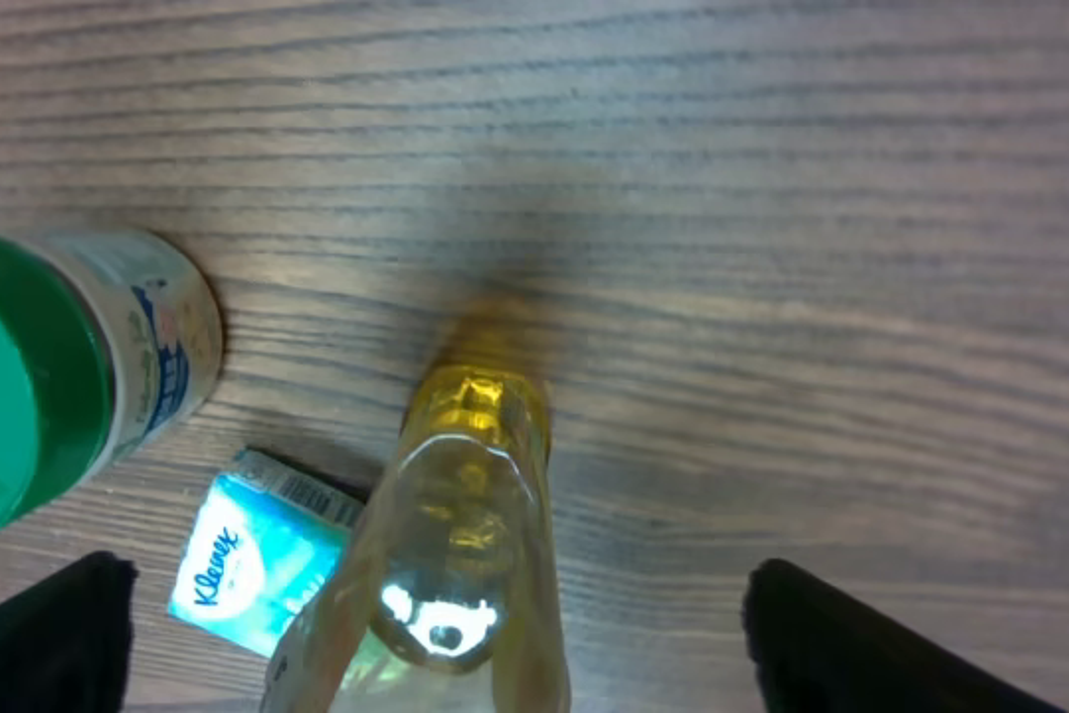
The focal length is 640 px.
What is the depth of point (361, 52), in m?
0.183
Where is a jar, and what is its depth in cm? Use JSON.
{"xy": [28, 345], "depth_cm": 12.6}
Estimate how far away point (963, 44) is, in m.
0.167
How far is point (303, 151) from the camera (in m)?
0.190
